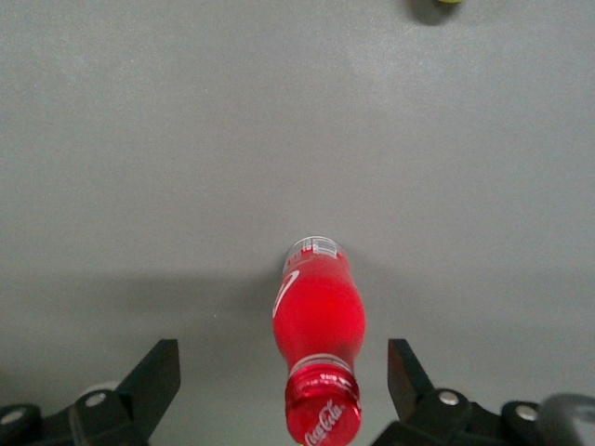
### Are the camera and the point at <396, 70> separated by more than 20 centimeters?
Yes.

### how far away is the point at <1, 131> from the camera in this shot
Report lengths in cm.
The camera is 28.0 centimeters from the point at <1, 131>.

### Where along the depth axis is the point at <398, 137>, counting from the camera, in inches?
That's 11.3 inches.

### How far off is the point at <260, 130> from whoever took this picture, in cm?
About 28.3 centimeters.

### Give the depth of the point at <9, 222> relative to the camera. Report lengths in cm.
About 29.2 centimeters from the camera.

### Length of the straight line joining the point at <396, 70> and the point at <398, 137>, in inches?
My estimate is 2.0 inches.

